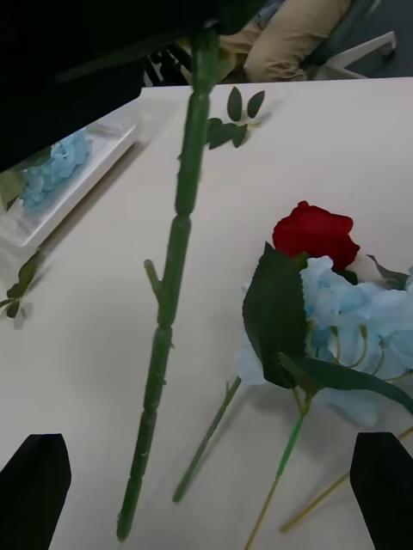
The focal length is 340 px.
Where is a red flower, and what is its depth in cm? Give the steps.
Location: (316, 232)
Edge pixels: (279, 222), (357, 250)
Apparent size = √((357 − 279)² + (250 − 222)²) = 83 px
True size ≈ 8.0 cm
Distance = focal length × true size / apparent size = 340 × 8.0 / 83 = 32.8 cm
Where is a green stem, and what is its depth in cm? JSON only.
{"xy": [187, 478], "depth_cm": 31.0}
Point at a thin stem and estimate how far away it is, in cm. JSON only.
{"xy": [286, 528], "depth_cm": 25.9}
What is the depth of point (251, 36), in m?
1.24
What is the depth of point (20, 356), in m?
0.52
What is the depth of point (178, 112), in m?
0.69
